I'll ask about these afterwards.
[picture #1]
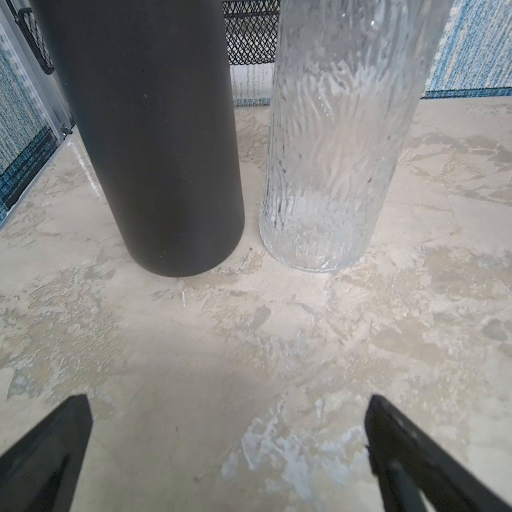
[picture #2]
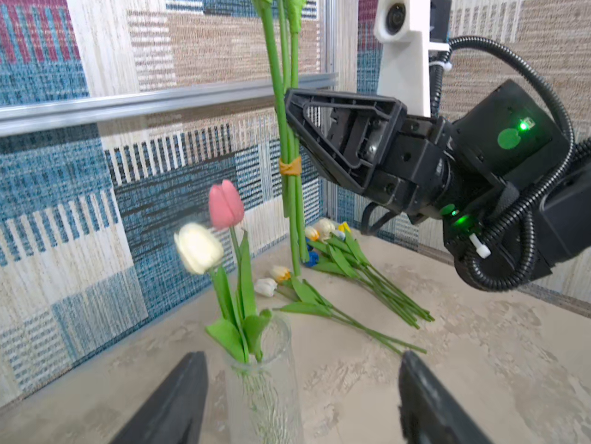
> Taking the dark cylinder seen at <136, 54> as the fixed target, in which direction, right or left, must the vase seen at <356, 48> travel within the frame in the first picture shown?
Left.
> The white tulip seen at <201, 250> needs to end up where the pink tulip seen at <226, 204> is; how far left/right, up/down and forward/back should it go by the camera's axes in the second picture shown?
1.3 centimetres to the right; 3.6 centimetres up; 3.6 centimetres forward.
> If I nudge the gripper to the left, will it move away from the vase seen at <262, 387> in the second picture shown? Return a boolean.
False
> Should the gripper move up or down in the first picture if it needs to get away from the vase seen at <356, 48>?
Down.
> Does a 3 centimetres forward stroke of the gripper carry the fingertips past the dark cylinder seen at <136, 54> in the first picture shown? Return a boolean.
False
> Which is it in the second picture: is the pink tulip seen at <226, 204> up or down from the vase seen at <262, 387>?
Up.
